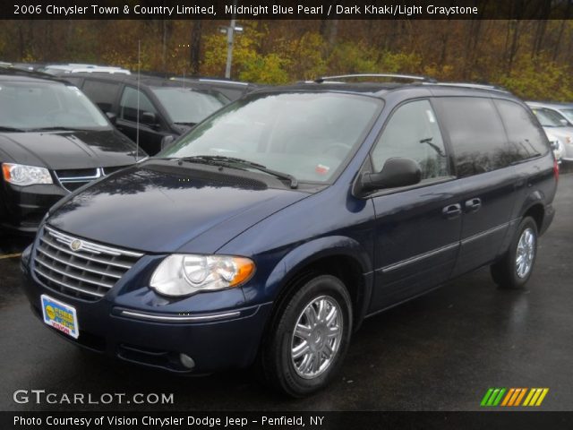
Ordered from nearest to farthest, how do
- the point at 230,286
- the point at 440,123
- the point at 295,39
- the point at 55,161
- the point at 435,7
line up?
the point at 230,286 < the point at 440,123 < the point at 55,161 < the point at 295,39 < the point at 435,7

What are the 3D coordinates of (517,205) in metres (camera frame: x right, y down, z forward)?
(1.98, -0.08, 5.57)

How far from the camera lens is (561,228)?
891 cm

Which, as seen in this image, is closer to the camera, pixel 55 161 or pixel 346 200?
pixel 346 200

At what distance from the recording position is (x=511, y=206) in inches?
215

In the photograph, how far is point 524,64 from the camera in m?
34.1

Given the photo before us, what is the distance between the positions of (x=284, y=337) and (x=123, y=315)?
2.74 ft

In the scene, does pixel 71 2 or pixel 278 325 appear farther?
pixel 71 2

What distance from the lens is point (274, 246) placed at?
10.8 feet

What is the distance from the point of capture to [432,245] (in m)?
4.46

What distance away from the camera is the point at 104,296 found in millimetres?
3178

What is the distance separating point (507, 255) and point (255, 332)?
3.28 metres

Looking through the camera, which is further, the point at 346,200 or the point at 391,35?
the point at 391,35

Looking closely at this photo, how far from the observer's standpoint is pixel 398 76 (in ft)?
17.4

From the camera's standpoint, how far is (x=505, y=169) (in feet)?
17.6

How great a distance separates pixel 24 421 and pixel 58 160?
359cm

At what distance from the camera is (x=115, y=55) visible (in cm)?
2878

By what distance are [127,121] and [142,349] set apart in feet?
23.7

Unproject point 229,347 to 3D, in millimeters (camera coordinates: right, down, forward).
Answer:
(-279, 649, 3193)

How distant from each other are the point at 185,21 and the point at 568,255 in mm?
23478

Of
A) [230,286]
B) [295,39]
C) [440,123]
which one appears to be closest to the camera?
[230,286]

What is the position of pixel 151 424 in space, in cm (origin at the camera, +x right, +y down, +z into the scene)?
(-69, 107, 333)

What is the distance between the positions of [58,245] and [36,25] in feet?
95.8
